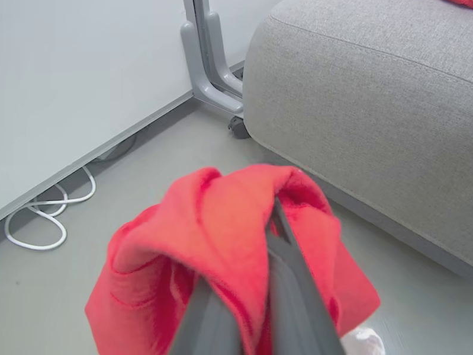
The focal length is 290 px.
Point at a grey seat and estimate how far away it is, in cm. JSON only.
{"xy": [454, 111], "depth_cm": 31.1}
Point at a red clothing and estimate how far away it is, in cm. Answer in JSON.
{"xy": [194, 235], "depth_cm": 7.4}
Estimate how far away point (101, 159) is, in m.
0.713
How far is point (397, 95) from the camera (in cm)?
34.1
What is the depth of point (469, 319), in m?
0.453
